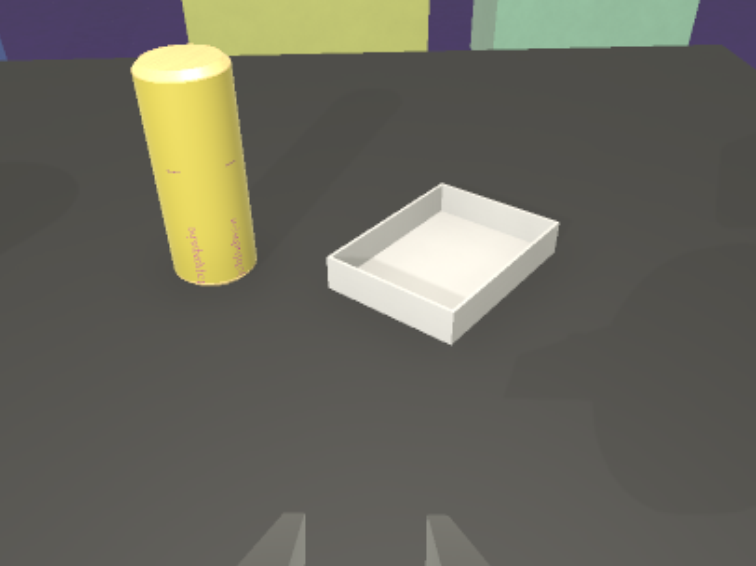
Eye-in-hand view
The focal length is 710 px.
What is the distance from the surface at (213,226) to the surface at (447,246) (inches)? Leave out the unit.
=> 6.1
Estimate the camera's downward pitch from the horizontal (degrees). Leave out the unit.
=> 35
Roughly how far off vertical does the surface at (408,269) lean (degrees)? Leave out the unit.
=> 90
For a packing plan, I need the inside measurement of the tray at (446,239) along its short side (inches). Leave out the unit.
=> 3.4
